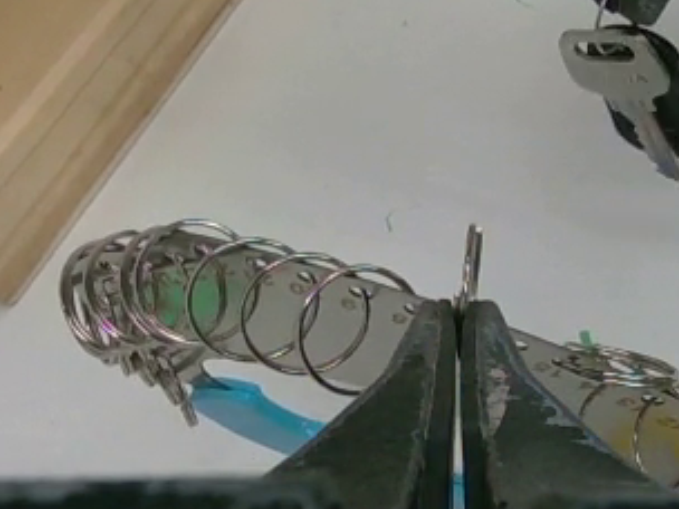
Point column 34, row 199 vs point column 671, row 322: is the first one nearer the camera?
No.
What's the camera depth reading for point column 385, row 452? I need it in centimetres. Number only.
8.6
How far off is point column 204, row 77 from whoever took this picture? I need it in centimetres. Number only.
47.0
What's the z-distance of point column 45, row 324 from the camera? I need it in centimetres. Number only.
40.7
